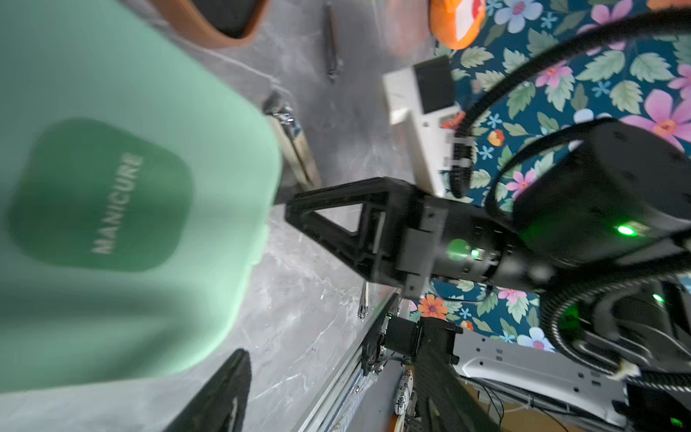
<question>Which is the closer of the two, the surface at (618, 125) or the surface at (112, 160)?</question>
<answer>In the depth comparison of the surface at (618, 125) and the surface at (112, 160), the closer one is the surface at (112, 160).</answer>
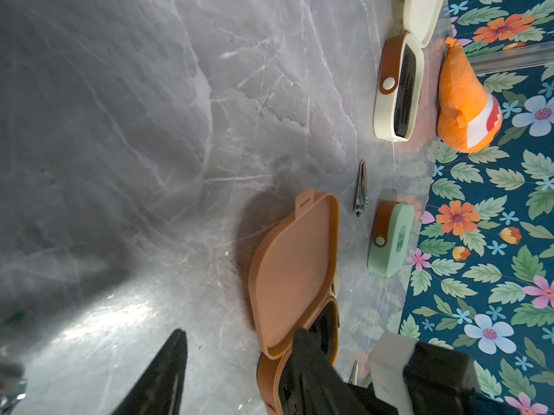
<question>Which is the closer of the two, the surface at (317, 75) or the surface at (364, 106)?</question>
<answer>In the depth comparison of the surface at (317, 75) and the surface at (364, 106), the closer one is the surface at (317, 75).</answer>
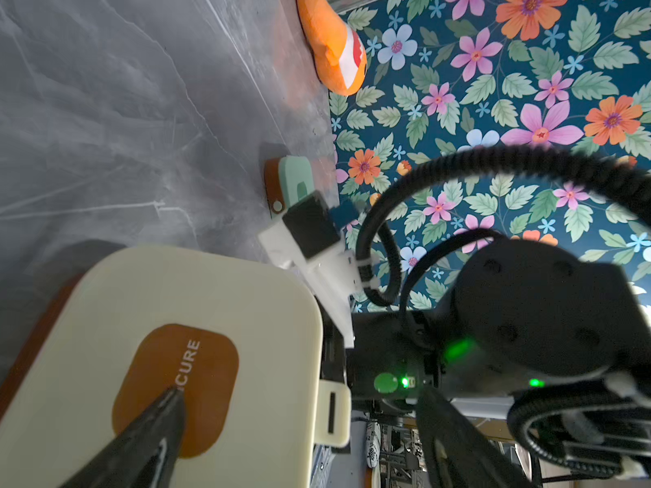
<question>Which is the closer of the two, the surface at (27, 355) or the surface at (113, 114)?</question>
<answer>In the depth comparison of the surface at (27, 355) and the surface at (113, 114), the closer one is the surface at (27, 355).</answer>
